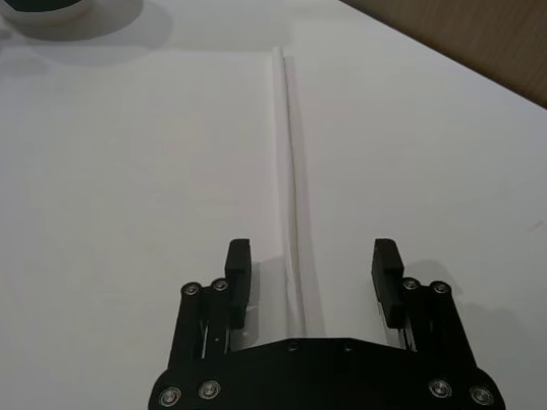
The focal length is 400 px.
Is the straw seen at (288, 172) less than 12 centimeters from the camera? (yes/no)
no

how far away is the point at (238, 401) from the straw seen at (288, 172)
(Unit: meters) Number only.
0.134

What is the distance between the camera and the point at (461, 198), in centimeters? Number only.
21.3

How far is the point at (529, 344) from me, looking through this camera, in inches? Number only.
6.9

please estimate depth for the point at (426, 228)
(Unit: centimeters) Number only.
20.2

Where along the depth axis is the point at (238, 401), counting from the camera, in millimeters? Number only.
101

